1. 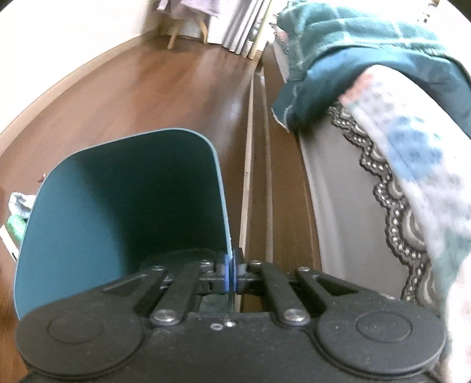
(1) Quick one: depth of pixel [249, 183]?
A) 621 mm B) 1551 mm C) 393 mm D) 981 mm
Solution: A
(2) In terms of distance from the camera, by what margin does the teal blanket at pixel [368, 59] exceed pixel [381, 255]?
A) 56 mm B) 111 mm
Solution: A
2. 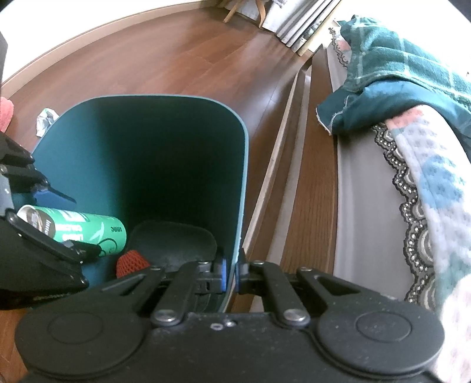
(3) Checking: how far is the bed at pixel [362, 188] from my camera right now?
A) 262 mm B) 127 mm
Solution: A
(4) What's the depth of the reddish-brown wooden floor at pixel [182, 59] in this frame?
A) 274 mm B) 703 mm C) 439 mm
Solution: B
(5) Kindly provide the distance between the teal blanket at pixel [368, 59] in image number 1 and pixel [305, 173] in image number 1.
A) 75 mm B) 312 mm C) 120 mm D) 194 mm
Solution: D
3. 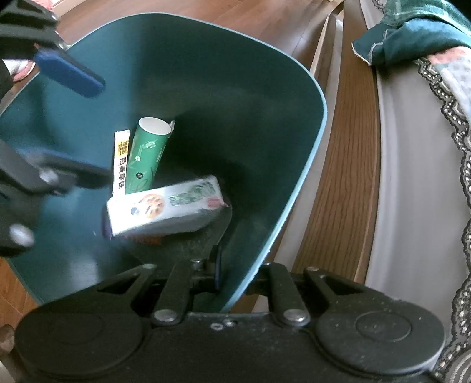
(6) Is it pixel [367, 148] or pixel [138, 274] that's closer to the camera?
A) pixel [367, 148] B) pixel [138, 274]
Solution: B
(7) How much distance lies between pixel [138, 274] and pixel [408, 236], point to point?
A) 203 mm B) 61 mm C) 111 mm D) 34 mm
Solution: A
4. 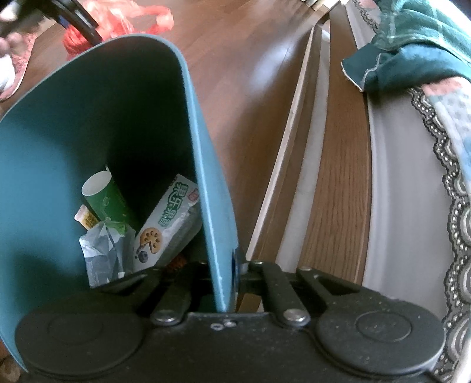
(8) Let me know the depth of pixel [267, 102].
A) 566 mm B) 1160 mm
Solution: A
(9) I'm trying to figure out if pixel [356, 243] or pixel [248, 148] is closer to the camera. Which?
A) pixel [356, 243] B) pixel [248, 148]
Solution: A
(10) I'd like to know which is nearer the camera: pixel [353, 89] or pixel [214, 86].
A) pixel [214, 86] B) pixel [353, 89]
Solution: B
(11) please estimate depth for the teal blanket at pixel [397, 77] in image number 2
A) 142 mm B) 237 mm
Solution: B
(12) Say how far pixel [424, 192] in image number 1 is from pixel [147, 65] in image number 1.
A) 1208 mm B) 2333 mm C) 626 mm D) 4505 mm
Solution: A
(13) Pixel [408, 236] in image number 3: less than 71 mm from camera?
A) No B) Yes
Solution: A
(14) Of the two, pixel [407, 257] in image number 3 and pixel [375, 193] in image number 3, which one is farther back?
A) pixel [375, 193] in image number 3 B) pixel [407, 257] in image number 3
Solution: A
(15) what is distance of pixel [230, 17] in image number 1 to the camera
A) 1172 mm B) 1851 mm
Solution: A
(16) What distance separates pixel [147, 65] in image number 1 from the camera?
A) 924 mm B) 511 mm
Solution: A
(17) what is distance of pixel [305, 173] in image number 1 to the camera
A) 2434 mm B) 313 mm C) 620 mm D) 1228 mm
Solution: B
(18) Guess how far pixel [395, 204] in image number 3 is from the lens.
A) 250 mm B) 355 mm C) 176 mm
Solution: C
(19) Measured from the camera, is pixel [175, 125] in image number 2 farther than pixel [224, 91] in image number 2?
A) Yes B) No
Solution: B
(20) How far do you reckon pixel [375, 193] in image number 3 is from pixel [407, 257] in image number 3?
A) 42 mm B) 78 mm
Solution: B
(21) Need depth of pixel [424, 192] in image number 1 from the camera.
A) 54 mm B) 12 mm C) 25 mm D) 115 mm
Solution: D
